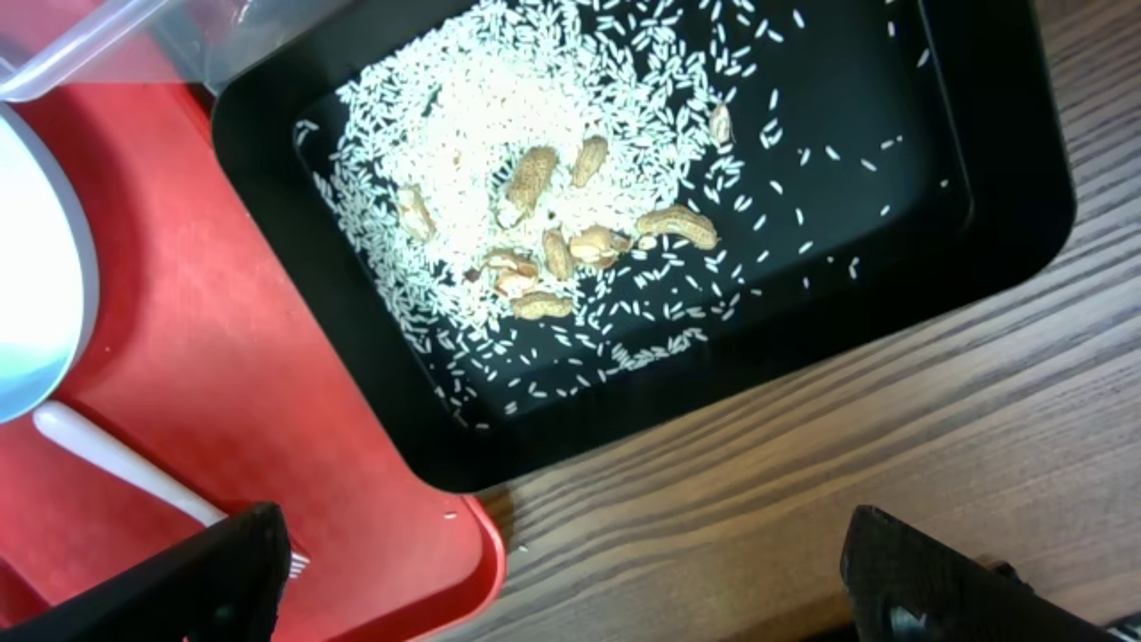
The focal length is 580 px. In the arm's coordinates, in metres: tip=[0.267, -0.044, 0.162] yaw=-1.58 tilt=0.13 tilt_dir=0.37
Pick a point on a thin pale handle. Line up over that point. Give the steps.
Thin pale handle: at (65, 427)
Spot straight below the gripper: (586, 285)
Gap right in the image ≈ -0.265 m
Gap up in the image ≈ -0.079 m
Image right, in the arm's axes = (cos(yaw), sin(yaw)) = (cos(-1.58), sin(-1.58)) = (-0.009, -1.000)
Image up, in the arm's axes = (-sin(yaw), cos(yaw)) = (1.000, -0.009)
Move = gap right × image right + gap up × image up = -0.265 × (-0.009, -1.000) + (-0.079) × (1.000, -0.009) = (-0.077, 0.266) m
Goal = tip + move = (0.267, -0.044) + (-0.077, 0.266) = (0.190, 0.222) m
Length of the move = √((-0.077)² + 0.266²) = 0.277 m
Lined up to begin with (within 0.02 m)? 0.277 ≥ 0.02, so no
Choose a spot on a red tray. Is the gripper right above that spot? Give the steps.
Red tray: at (211, 380)
Spot straight below the gripper: (586, 285)
Gap right in the image ≈ -0.186 m
Gap up in the image ≈ -0.054 m
Image right, in the arm's axes = (cos(yaw), sin(yaw)) = (cos(-1.58), sin(-1.58)) = (-0.009, -1.000)
Image up, in the arm's axes = (-sin(yaw), cos(yaw)) = (1.000, -0.009)
Move = gap right × image right + gap up × image up = -0.186 × (-0.009, -1.000) + (-0.054) × (1.000, -0.009) = (-0.052, 0.186) m
Goal = tip + move = (0.267, -0.044) + (-0.052, 0.186) = (0.215, 0.142) m
Length of the move = √((-0.052)² + 0.186²) = 0.193 m
Lined up (within 0.02 m)? 0.193 ≥ 0.02, so no
